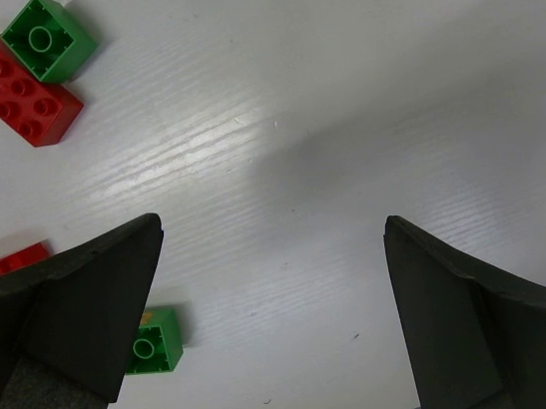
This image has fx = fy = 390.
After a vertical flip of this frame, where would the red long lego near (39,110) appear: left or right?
Left
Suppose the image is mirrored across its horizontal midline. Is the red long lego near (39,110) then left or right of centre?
Left
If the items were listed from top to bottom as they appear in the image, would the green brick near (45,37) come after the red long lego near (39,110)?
No
